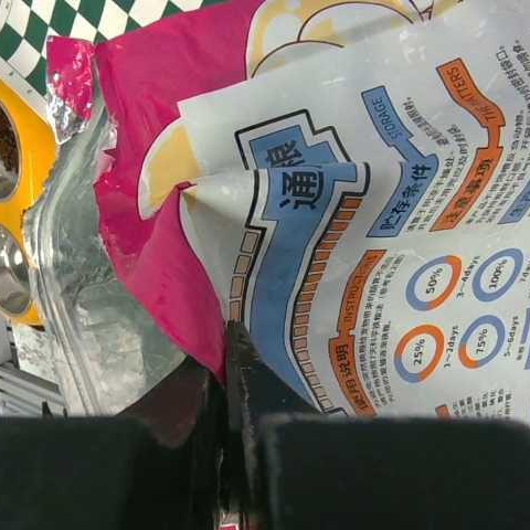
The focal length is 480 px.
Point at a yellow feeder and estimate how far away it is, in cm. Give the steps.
Position in the image: (3, 188)
Edge pixels: (3, 83), (21, 323)
Size in the image = √((21 - 3)² + (323 - 83)²) = 241 px
Actual size ≈ 32.4 cm
Distance from the camera = focal length × actual size / size in the image = 480 × 32.4 / 241 = 64.5 cm
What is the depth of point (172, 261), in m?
0.117
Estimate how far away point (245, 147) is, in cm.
15.2
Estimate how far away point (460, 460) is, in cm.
3.1
